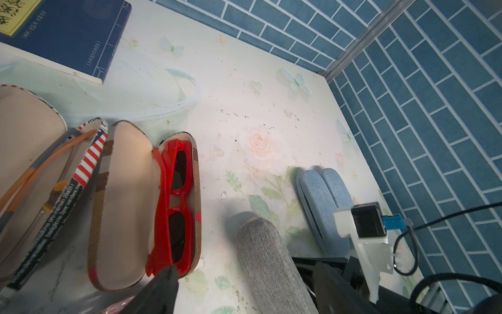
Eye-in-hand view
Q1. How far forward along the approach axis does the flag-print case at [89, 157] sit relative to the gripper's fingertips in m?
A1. 0.085 m

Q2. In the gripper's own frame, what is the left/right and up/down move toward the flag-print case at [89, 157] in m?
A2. 0.141 m to the left, 0.024 m up

